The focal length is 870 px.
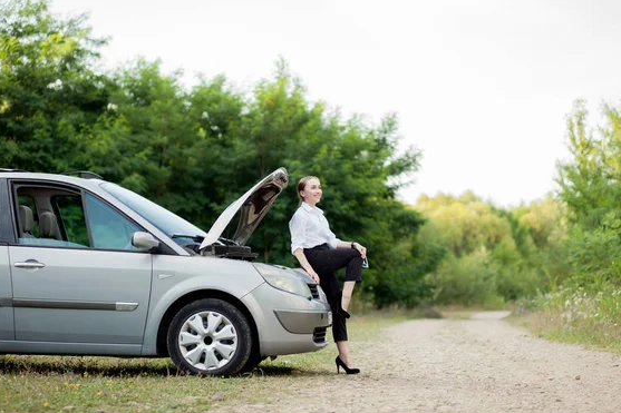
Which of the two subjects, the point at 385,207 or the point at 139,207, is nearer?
the point at 139,207

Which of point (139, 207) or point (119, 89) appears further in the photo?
point (119, 89)

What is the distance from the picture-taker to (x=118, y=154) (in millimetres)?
32325

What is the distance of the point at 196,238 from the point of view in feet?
29.5

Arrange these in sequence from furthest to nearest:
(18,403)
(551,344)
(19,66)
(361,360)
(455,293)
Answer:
(455,293) → (19,66) → (551,344) → (361,360) → (18,403)

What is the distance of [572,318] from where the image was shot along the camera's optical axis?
17.2 meters

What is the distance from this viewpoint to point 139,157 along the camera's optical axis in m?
33.2

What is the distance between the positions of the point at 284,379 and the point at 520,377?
8.32 feet

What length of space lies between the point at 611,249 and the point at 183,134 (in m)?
20.0

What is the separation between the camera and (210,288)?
27.3ft

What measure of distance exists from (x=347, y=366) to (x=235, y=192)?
2600cm

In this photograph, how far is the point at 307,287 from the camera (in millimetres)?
8841

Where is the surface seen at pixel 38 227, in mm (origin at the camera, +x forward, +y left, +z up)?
(8878, 2787, -217)

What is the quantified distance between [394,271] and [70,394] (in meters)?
38.0

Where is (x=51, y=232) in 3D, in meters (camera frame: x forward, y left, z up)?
(8.93, 2.67, -0.26)

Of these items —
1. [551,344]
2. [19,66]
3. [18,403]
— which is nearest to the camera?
[18,403]

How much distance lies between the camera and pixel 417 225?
4558 cm

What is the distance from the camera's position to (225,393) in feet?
23.7

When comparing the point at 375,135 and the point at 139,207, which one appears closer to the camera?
the point at 139,207

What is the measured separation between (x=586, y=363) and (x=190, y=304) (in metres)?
5.38

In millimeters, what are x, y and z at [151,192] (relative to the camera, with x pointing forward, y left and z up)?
(34893, 6424, 584)

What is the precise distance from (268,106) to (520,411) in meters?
30.5

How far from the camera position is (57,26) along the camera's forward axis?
1560 inches
